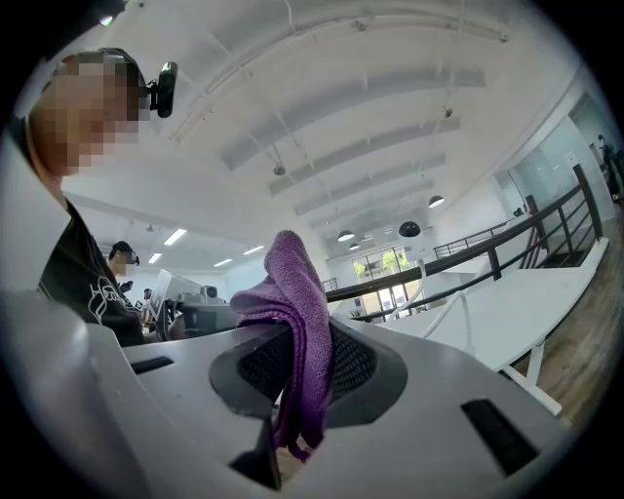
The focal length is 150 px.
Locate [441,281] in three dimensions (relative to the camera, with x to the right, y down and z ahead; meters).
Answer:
(7.098, 1.947, 6.451)

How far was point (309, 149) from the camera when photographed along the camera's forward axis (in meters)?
3.060

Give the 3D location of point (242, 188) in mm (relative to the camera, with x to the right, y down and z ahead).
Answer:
(-1611, -1329, 3115)

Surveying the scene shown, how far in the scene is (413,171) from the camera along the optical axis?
4.170 metres

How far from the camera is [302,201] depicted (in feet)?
16.576

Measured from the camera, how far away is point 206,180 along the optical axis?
2.229 meters

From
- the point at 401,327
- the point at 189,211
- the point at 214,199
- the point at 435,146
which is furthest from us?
the point at 435,146

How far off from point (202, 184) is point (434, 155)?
6.668 m

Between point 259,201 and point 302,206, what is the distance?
198.3 centimetres

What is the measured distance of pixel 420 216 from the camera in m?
6.440

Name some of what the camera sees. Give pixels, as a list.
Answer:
- cloth (297,303)

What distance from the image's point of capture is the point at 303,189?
14.455ft

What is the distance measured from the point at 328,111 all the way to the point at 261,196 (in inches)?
101.61

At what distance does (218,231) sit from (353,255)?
673.9cm

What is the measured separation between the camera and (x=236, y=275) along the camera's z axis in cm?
700.8

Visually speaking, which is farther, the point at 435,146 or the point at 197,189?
the point at 435,146

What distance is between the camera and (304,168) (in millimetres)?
3666

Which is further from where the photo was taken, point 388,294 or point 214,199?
point 388,294
